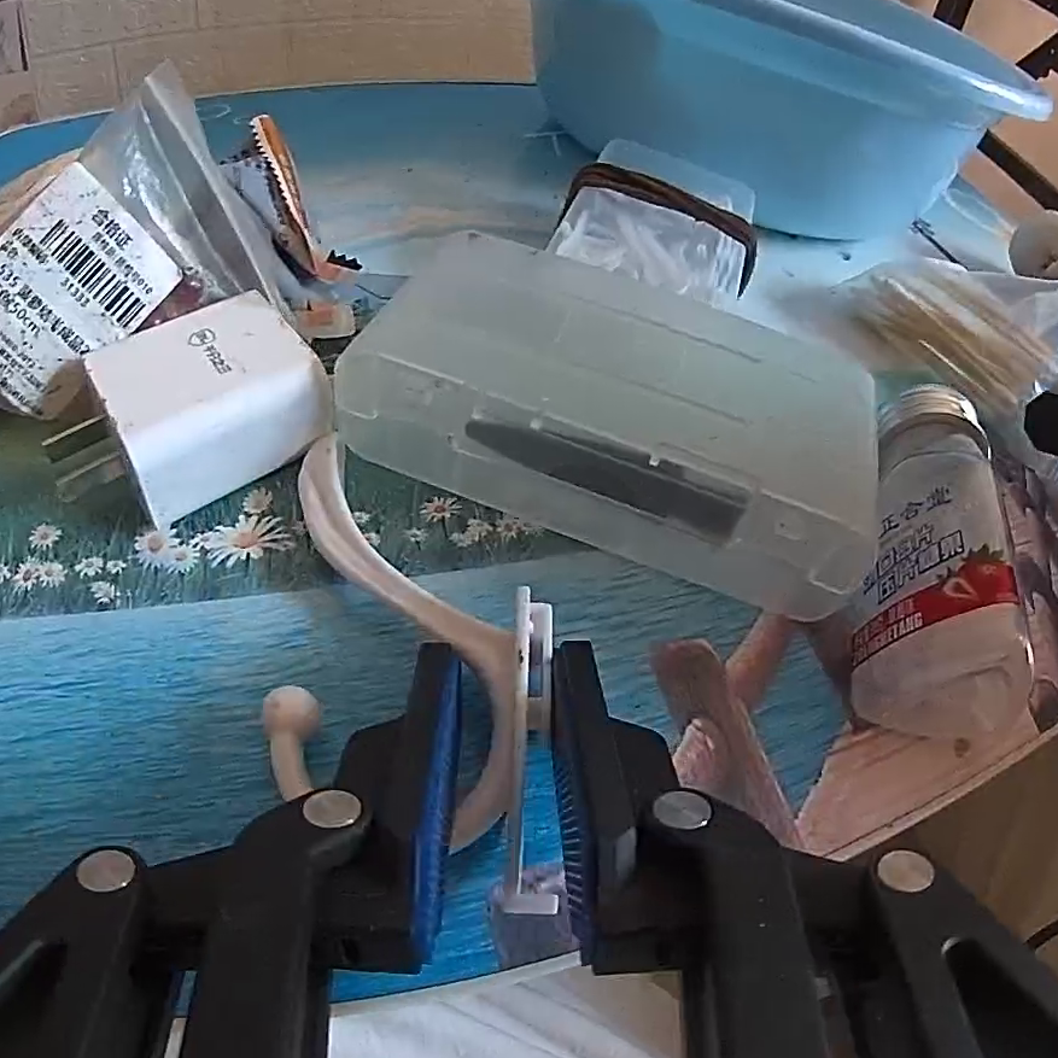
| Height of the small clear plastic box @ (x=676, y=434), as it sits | 3.1 centimeters. |
